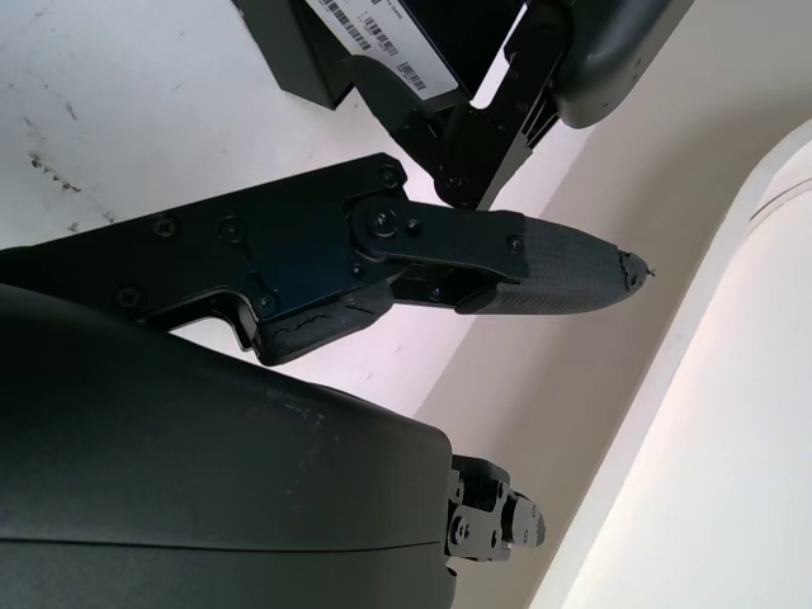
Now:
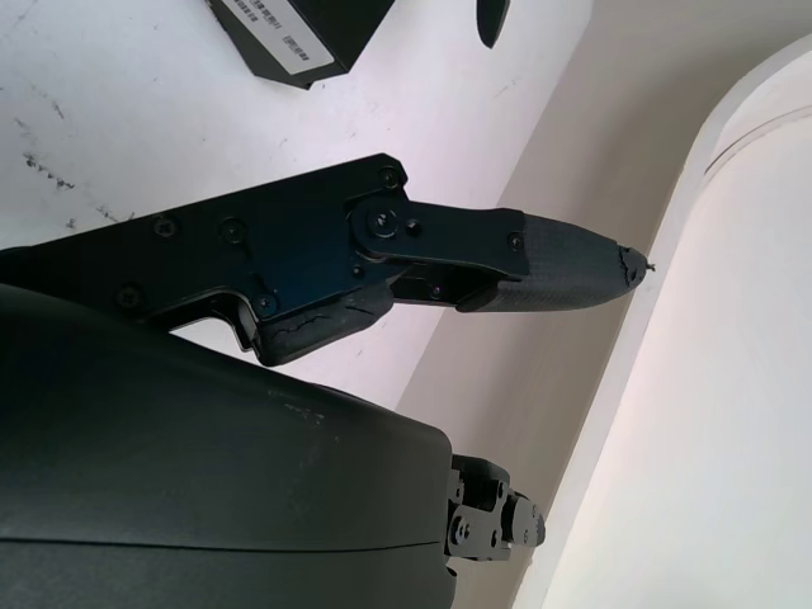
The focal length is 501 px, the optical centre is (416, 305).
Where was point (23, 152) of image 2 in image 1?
[29, 152]
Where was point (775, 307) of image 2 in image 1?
out of view
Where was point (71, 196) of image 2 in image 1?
[76, 199]
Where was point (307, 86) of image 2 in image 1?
[334, 106]
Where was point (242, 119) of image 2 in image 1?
[266, 133]
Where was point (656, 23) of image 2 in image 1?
[709, 65]
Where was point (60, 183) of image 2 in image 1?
[65, 186]
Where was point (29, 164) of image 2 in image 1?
[35, 164]
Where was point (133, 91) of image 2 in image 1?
[152, 98]
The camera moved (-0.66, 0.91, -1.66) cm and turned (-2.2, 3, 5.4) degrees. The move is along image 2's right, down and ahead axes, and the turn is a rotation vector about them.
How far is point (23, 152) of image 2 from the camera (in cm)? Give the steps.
In image 1: (29, 152)
Lens distortion: small
Without the rotation = (29, 152) rotated by (2.2, -3, -5.4) degrees = (-34, 164)
Shift in x = -34 − 23 = -57 px
Pixels from centre = -34 − 416 = -450 px
Depth = (focal length × move right − pixels from centre × move ahead) / shift = (501 × (-0.66) − (-450) × (-1.66)) / (-57) = (-330.66 − 747) / (-57) = -1077.66 / (-57) = 18.9 cm
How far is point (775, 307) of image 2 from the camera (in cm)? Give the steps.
In image 1: out of view, so can't triangulate
Depth by eye ≈ 86.7 cm
